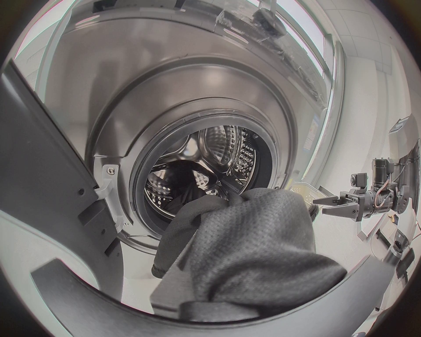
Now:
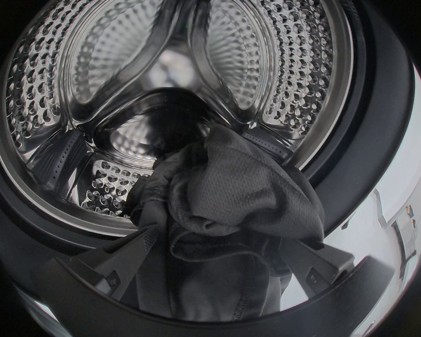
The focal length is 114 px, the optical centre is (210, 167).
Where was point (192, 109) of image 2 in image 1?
[195, 166]
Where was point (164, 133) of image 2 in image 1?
[179, 176]
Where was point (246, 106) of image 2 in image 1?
[224, 164]
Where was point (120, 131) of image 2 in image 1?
[156, 173]
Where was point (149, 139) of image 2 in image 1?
[170, 179]
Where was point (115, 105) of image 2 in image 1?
[157, 161]
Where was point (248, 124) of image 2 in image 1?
[226, 172]
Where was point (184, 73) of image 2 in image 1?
[193, 152]
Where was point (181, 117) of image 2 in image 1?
[189, 169]
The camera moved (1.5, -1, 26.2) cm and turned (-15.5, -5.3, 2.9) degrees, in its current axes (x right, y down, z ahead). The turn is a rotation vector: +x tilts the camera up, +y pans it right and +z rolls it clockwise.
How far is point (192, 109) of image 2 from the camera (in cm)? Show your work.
Same point in image 1: (195, 166)
Lens distortion: too large to triangulate
Depth by eye ≈ 23.3 cm
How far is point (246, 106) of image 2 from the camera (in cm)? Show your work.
Same point in image 1: (224, 164)
Lens distortion: too large to triangulate
Depth by eye ≈ 28.6 cm
